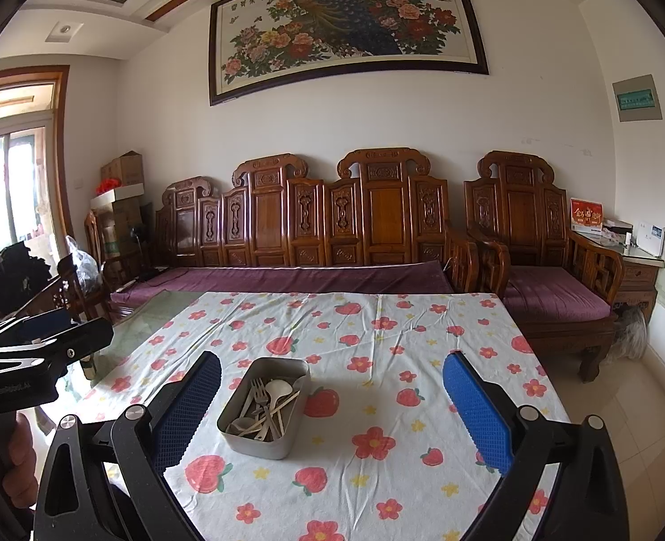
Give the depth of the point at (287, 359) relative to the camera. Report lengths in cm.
53.4 centimeters

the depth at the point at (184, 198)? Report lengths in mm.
1774 millimeters

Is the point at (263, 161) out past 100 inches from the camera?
no

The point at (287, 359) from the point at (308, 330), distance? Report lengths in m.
0.198 meters

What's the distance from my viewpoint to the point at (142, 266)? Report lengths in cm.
168.5 centimeters

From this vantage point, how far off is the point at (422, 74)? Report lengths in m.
1.231 meters

